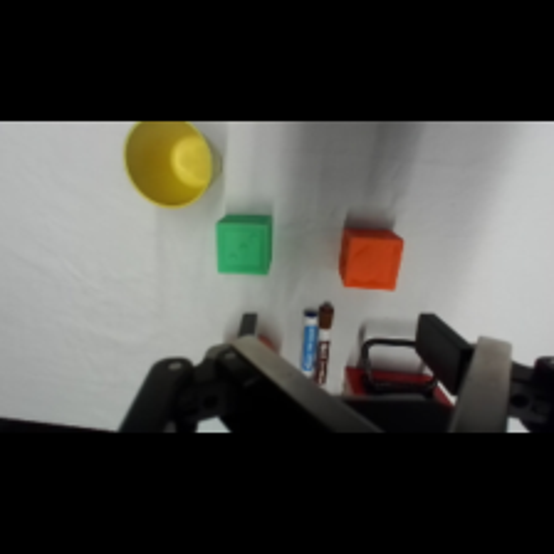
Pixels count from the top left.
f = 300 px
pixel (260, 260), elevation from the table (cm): 5.0
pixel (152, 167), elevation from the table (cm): 4.1
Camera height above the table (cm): 35.9
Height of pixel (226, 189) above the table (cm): 0.0
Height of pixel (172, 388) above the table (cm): 28.8
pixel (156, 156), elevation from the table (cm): 3.0
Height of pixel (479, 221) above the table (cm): 0.0
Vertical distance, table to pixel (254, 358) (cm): 27.4
